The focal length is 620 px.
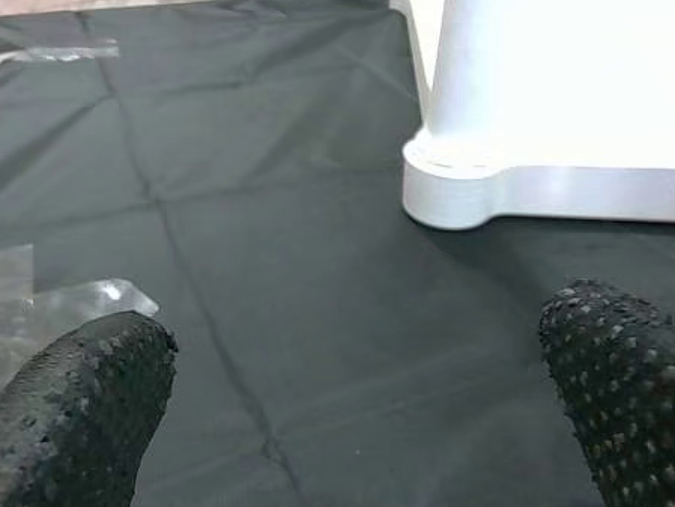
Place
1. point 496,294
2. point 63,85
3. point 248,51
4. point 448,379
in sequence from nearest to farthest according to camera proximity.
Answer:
point 448,379
point 496,294
point 63,85
point 248,51

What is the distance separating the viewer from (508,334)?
0.824ft

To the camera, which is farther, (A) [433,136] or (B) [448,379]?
(A) [433,136]

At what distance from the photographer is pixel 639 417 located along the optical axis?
7.6 centimetres

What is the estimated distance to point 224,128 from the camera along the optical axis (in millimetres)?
425

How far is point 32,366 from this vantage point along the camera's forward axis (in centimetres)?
7.5

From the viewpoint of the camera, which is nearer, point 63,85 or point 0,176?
point 0,176

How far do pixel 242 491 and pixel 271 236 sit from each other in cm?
14.9

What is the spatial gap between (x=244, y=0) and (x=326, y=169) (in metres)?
0.497

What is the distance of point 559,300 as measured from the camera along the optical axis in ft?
0.325

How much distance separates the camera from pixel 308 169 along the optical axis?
1.224ft

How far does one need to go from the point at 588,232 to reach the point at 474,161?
0.070m

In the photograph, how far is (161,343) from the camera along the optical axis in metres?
0.094

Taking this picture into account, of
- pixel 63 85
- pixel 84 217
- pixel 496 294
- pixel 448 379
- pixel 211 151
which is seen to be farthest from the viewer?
pixel 63 85

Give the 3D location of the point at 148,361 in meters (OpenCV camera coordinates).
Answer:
(-0.027, 0.016, 0.088)

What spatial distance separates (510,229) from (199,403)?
0.608 feet

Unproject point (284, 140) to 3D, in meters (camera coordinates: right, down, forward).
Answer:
(-0.035, -0.075, 0.410)

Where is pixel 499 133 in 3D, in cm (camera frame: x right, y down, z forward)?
(8.6, -6.3, 32.9)

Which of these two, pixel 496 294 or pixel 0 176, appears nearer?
pixel 496 294

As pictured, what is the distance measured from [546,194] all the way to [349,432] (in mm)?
174

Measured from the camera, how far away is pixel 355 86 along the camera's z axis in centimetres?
50.5

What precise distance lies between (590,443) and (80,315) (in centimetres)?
21.7

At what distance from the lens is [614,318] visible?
8.5 cm
